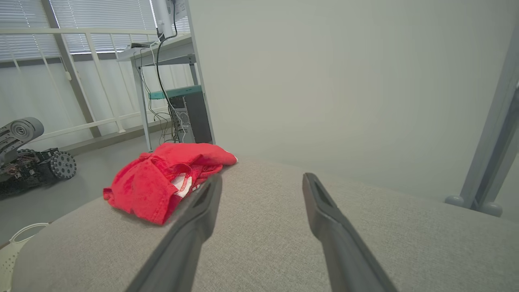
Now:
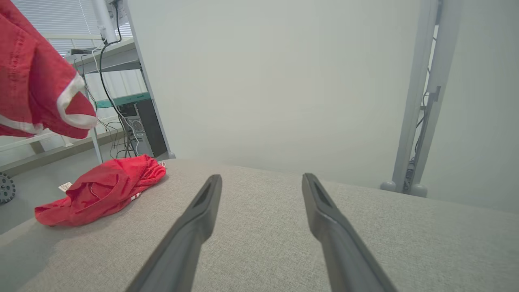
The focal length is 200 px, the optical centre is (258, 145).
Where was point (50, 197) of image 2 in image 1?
[105, 178]
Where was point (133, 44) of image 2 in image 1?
[189, 39]
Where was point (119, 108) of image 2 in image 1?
[170, 100]
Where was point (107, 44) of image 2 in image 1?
[164, 38]
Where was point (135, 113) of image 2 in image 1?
[183, 106]
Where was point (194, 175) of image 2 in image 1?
[248, 171]
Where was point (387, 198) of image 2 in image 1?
[471, 217]
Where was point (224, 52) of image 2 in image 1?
[279, 47]
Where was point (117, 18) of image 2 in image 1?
[174, 13]
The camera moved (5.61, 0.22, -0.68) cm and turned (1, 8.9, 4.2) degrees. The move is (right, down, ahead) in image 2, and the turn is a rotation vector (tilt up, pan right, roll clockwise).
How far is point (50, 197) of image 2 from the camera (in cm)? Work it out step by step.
Same point in image 1: (105, 178)
Lens distortion: too large to triangulate
Estimated depth ≈ 106.0 cm
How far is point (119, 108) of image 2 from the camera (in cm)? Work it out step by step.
Same point in image 1: (170, 100)
Lens distortion: small
With the camera's turn undone = (170, 100) rotated by (-1, -8.9, -4.2) degrees = (127, 108)
Parallax in x = 127 - 119 = 8 px, too small to triangulate
Estimated depth ≈ 121.0 cm
